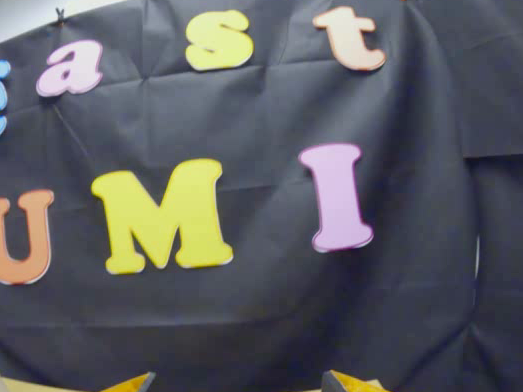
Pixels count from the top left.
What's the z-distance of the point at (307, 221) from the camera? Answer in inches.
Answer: Somewhere near 32.0 inches.
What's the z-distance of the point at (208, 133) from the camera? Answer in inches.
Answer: Somewhere near 33.2 inches.
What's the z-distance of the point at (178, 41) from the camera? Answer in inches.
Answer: Somewhere near 34.0 inches.
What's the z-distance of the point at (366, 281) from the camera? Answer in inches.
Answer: Somewhere near 31.9 inches.
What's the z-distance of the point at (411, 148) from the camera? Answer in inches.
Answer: Somewhere near 33.7 inches.
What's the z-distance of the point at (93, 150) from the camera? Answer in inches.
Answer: Somewhere near 31.4 inches.
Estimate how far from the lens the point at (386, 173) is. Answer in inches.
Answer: Estimated at 33.5 inches.
